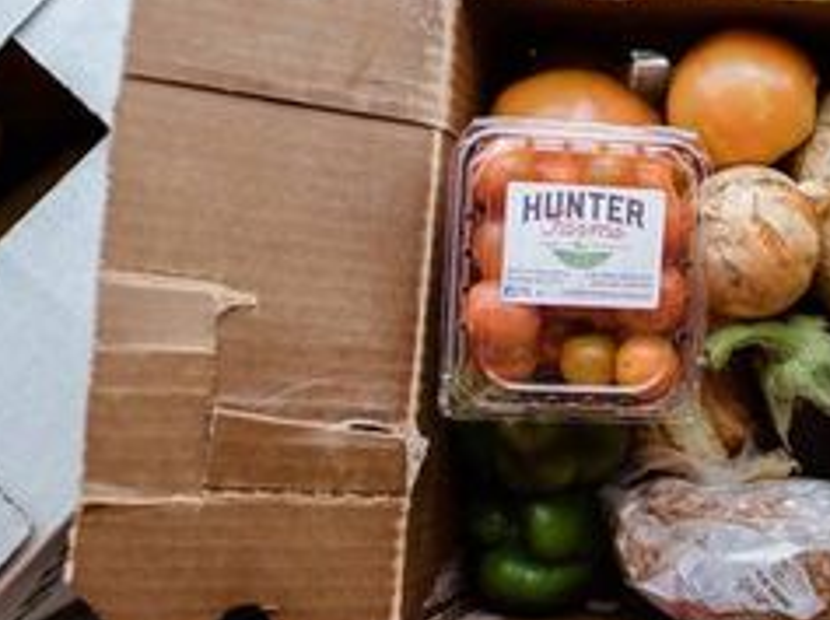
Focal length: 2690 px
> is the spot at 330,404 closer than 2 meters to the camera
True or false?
True.
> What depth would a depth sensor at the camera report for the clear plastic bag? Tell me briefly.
About 1.31 meters from the camera.
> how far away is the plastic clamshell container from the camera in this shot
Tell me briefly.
Depth: 1.26 meters.
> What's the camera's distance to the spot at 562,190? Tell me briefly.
The depth is 1.26 meters.
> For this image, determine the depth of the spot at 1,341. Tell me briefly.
Approximately 1.32 meters.
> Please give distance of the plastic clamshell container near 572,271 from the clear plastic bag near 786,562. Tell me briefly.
approx 0.18 meters
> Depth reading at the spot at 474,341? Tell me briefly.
1.27 meters from the camera.
